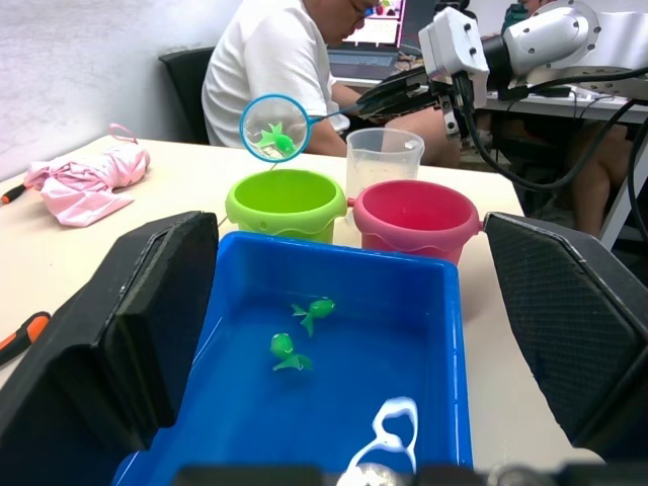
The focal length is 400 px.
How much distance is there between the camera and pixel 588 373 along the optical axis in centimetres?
6.4

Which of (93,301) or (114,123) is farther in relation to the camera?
(114,123)

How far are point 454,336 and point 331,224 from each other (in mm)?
161

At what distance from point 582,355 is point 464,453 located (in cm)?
14.7

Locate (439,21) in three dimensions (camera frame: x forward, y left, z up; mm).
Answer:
(316, -94, 177)

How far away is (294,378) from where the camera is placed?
11.45 inches

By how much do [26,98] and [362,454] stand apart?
2.460 ft

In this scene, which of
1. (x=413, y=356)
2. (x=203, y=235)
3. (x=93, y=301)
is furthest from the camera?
(x=413, y=356)

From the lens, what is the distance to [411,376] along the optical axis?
29.4 centimetres

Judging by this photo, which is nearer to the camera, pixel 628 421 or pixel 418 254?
pixel 628 421

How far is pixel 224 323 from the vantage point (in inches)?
13.21

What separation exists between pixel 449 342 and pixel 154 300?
0.211 metres

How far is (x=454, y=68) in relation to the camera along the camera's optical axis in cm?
31.9

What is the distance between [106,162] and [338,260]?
0.438 metres

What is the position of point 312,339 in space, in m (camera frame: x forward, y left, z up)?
(0.324, 0.008, -0.079)

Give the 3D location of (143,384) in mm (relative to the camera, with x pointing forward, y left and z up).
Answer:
(64, 29, -23)

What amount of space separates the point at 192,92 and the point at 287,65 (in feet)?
0.877

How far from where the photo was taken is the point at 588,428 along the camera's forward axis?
66 millimetres

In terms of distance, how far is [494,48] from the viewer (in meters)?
0.336

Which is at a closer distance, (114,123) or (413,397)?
(413,397)

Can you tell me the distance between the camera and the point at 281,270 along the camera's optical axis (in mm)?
340

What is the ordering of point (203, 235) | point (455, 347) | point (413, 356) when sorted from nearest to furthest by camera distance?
point (203, 235) → point (455, 347) → point (413, 356)

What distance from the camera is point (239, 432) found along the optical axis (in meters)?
0.255
